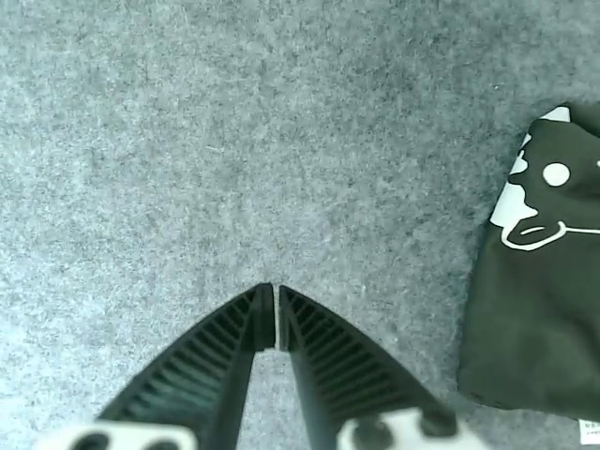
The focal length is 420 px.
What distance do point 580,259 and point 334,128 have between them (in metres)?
0.148

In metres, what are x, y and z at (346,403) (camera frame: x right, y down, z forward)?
(0.010, 0.036, 0.085)

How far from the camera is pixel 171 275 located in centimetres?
23.6

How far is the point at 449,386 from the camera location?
0.251 metres

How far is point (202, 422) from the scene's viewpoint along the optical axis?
0.080 m

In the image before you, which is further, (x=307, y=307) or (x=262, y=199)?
(x=262, y=199)

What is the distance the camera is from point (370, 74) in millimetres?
211

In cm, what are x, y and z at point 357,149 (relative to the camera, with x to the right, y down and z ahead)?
(3.1, -4.0, 22.0)

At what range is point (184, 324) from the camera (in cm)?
24.3

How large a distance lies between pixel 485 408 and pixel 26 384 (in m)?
0.275

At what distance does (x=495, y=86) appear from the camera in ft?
0.697

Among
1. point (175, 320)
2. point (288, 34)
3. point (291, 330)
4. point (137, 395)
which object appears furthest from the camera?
point (175, 320)

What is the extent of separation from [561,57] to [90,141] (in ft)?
0.789

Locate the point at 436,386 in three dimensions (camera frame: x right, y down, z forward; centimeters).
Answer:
(8.2, 9.5, 25.2)

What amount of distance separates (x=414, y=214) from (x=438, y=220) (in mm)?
13

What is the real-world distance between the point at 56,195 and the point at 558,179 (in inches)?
10.24

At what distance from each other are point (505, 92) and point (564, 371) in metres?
0.153

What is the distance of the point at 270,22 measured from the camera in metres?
0.206

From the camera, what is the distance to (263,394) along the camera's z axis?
0.253 meters

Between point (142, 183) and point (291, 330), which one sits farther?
point (142, 183)

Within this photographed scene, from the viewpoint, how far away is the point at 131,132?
0.218 m

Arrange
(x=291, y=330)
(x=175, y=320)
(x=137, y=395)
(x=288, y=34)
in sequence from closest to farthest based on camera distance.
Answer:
1. (x=137, y=395)
2. (x=291, y=330)
3. (x=288, y=34)
4. (x=175, y=320)

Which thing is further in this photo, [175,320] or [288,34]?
[175,320]
